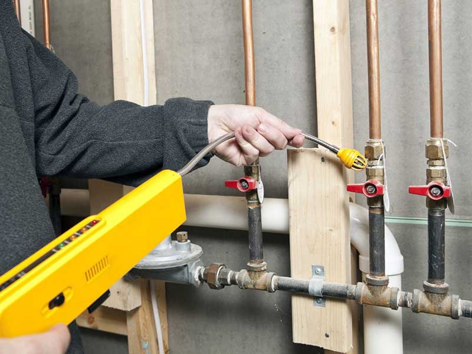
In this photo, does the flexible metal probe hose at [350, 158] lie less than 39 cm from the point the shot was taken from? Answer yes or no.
no
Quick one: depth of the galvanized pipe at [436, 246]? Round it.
91 cm
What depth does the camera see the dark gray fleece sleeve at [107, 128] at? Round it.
95 cm
